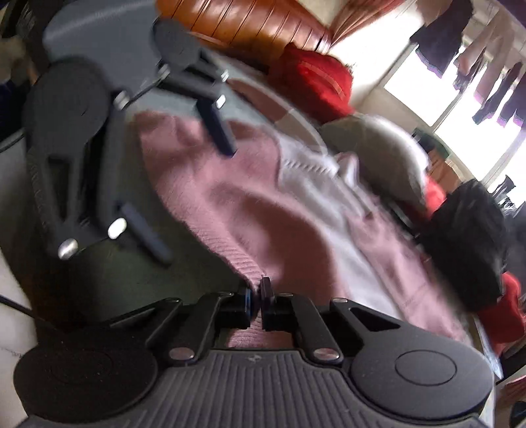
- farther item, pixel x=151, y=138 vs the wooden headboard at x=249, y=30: the wooden headboard at x=249, y=30
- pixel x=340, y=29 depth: 126.2 cm
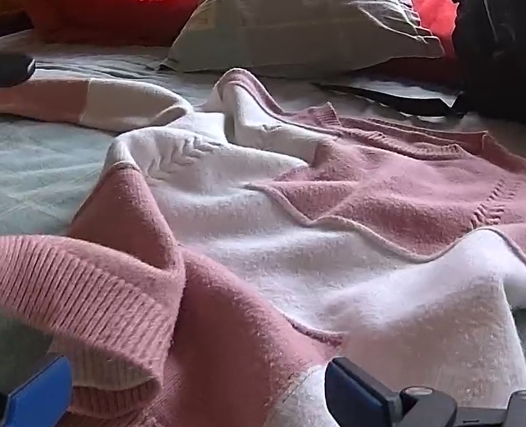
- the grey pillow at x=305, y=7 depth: 76.5 cm
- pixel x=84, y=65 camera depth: 83.4 cm
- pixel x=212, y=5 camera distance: 82.4 cm
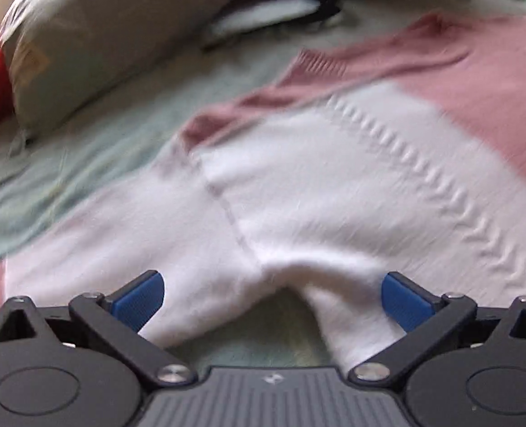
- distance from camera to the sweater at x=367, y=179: 18.9 cm
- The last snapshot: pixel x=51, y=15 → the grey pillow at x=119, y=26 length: 12.7 cm
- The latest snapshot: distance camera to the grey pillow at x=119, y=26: 37.0 cm
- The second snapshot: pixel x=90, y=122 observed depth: 54.2 cm
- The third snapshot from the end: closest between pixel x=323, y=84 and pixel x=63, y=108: pixel x=63, y=108
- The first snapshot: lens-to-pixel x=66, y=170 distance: 7.6 cm
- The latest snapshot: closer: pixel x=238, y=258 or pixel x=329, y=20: pixel x=238, y=258
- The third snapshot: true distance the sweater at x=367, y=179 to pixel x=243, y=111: 12.3 cm
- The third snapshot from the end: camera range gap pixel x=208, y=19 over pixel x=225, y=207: 65.6 cm
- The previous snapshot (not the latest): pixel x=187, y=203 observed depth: 34.7 cm
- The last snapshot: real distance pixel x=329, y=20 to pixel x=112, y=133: 30.9 cm
